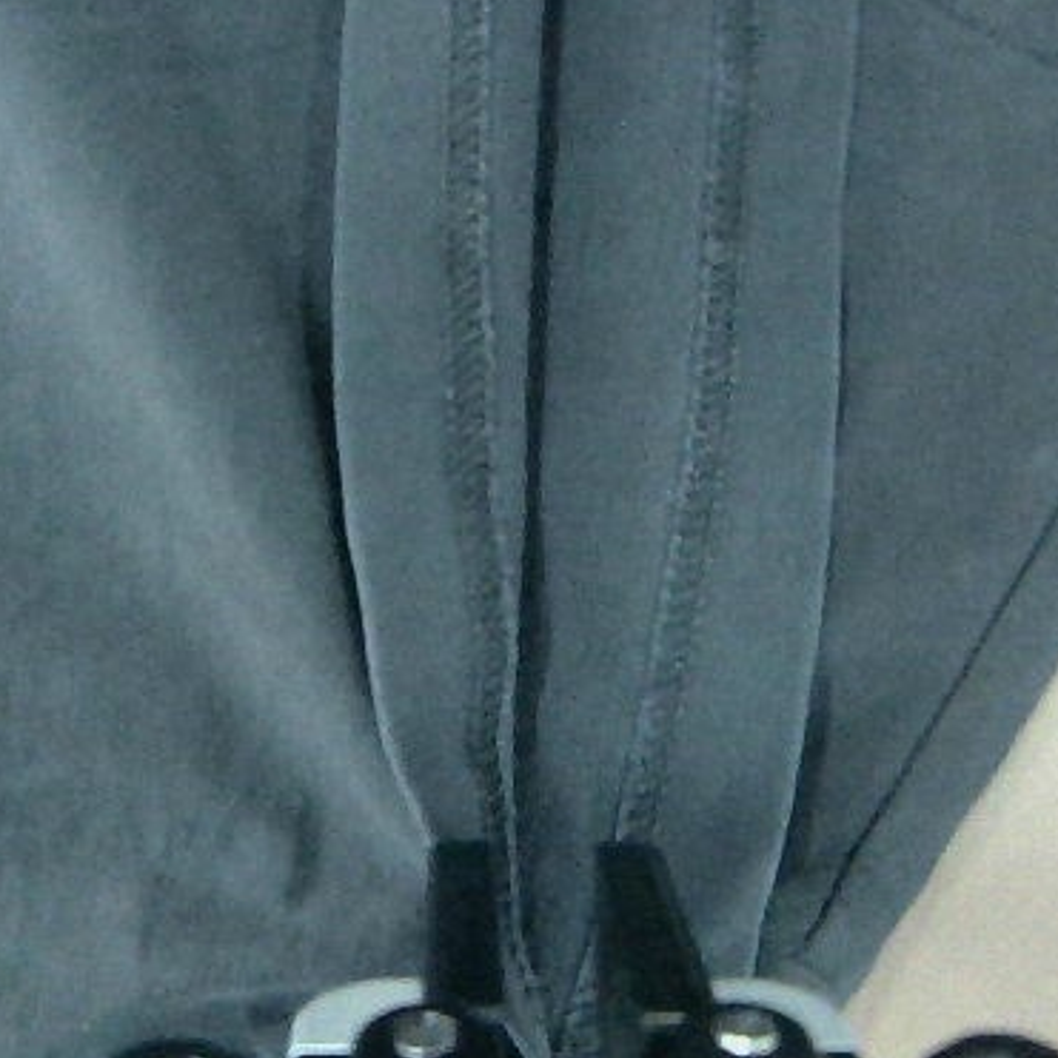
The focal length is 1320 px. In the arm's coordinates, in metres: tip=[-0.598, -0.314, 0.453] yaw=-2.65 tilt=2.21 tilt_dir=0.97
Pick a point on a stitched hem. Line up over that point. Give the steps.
Stitched hem: pixel (611, 477)
Where the gripper would land: (545, 931)
Gap right in the picture ≈ -0.014 m (as if seen from straight overhead; perspective puts the point's pixel right of the landing spot)
Gap up in the picture ≈ -0.064 m (as if seen from straight overhead; perspective puts the point's pixel above the landing spot)
Picture right, in the arm's axes = (cos(yaw), sin(yaw)) = (cos(-2.65), sin(-2.65)) = (-0.882, -0.472)
Picture up, in the arm's axes = (-sin(yaw), cos(yaw)) = (0.472, -0.882)
Move = gap right × picture right + gap up × picture up = -0.014 × (-0.882, -0.472) + (-0.064) × (0.472, -0.882) = (-0.018, 0.063) m
Target = tip + move = (-0.598, -0.314) + (-0.018, 0.063) = (-0.616, -0.251) m
Length of the move = √((-0.018)² + 0.063²) = 0.066 m
Lined up before moving (within 0.02 m)? 0.066 ≥ 0.02, so no
